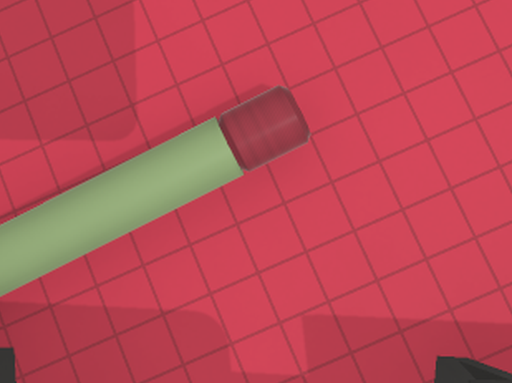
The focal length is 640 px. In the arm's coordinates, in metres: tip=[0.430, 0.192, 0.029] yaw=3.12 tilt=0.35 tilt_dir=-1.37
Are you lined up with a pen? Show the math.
Pen: at (48, 236)
Going straight down, the gripper lands at: (228, 363)
Error right in the picture ≈ -0.026 m
Error up in the picture ≈ 0.019 m
Picture right, in the arm's axes = (cos(yaw), sin(yaw)) = (cos(3.12), sin(3.12)) = (-1.000, 0.022)
Picture up, in the arm's axes = (-sin(yaw), cos(yaw)) = (-0.022, -1.000)
Move = error right × picture right + error up × picture up = -0.026 × (-1.000, 0.022) + 0.019 × (-0.022, -1.000) = (0.026, -0.020) m
Target = tip + move = (0.430, 0.192) + (0.026, -0.020) = (0.456, 0.172) m
Length of the move = √(0.026² + (-0.020)²) = 0.033 m
Lined up (within 0.02 m)? 0.033 ≥ 0.02, so no
